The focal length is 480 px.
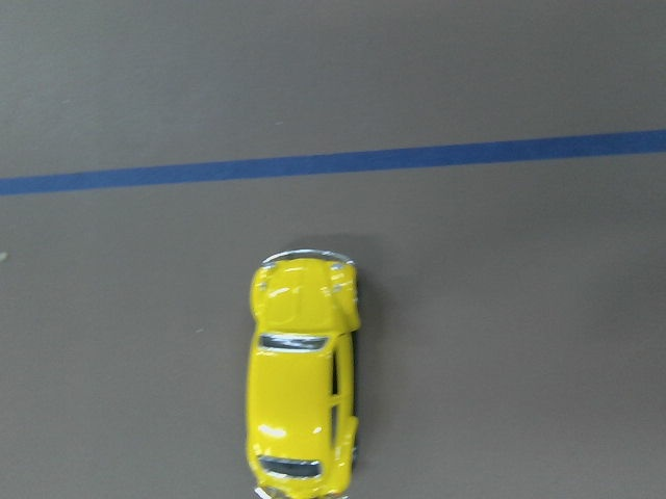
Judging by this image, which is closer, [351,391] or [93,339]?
[351,391]

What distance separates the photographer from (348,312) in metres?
0.21

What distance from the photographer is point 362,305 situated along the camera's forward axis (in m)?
0.23

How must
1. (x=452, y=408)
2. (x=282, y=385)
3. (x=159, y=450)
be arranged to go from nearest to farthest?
(x=282, y=385)
(x=452, y=408)
(x=159, y=450)

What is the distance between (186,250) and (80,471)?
12.5 cm

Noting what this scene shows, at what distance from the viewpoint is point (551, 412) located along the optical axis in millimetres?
211

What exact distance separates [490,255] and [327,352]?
0.292 ft

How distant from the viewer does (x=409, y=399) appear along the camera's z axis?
22.2 centimetres

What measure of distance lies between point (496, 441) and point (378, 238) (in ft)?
0.35

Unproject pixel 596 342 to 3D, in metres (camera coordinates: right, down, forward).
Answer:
(0.115, 0.040, 0.211)

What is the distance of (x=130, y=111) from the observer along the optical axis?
0.863 feet

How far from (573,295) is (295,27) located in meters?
0.19

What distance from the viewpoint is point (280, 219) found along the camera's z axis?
0.794ft

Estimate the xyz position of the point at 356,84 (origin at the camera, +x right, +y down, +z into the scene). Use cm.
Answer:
(1.2, -8.4, 24.3)

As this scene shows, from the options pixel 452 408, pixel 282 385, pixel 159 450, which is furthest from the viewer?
pixel 159 450

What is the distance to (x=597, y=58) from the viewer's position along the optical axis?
223mm

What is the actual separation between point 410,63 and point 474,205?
0.08m

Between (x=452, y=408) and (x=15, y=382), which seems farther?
(x=15, y=382)

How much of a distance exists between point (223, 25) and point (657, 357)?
0.26m

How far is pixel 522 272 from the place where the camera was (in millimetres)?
219

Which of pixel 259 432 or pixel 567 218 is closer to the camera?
pixel 259 432

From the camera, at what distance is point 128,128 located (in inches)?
10.32

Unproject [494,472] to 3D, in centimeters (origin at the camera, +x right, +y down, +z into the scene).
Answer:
(7.1, 9.8, 21.3)
